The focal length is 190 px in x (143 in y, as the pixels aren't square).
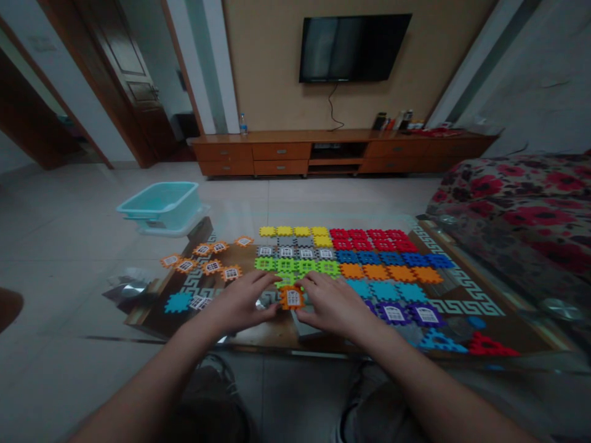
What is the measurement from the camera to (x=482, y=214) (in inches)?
39.62

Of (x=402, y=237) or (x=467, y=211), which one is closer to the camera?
(x=402, y=237)

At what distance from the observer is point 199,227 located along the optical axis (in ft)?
2.44

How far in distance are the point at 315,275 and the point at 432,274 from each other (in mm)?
340

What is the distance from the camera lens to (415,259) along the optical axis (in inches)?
22.21

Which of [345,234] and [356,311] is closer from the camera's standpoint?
[356,311]

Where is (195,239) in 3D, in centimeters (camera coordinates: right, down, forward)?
(-40.2, 9.3, 71.9)

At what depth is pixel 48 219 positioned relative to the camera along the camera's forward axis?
1.32m

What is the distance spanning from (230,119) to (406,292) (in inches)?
83.29

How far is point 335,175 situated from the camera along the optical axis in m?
2.04

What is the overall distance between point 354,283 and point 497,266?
36.97 inches

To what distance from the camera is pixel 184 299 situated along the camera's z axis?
0.40 meters

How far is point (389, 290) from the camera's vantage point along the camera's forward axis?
0.47 m

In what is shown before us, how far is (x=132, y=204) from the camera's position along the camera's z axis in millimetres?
539

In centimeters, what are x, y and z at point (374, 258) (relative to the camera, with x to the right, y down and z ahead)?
(21.0, 13.4, 55.4)

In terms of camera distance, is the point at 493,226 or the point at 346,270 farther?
the point at 493,226

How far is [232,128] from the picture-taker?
1.78 metres

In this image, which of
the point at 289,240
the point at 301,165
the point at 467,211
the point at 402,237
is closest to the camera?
the point at 289,240

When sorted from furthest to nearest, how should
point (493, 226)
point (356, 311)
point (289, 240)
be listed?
1. point (493, 226)
2. point (289, 240)
3. point (356, 311)

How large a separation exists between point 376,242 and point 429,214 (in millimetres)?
936

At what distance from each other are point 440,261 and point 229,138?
2.11 metres

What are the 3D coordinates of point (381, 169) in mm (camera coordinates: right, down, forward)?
(793, -653, 1924)

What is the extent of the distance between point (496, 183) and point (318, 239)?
953 millimetres
